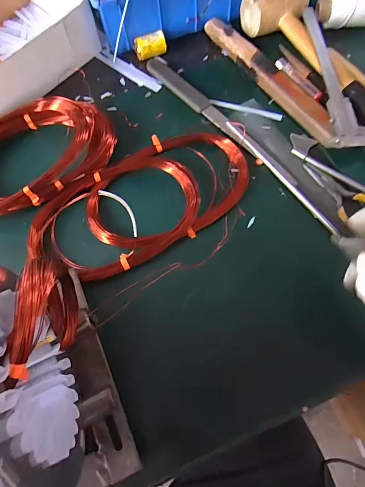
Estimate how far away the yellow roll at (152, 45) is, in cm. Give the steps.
Edges: (134, 51), (165, 40)
True size ≈ 5.1 cm
Size in the image = √((165 - 134)² + (51 - 40)²) = 33 px
Focal length ≈ 320 px
Distance = focal length · true size / size in the image = 320 · 5.1 / 33 = 49.5 cm
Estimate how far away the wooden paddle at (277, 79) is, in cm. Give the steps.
Edges: (208, 20), (336, 139)
True size ≈ 24.5 cm
Size in the image = √((336 - 208)² + (139 - 20)²) = 175 px
Distance = focal length · true size / size in the image = 320 · 24.5 / 175 = 44.8 cm
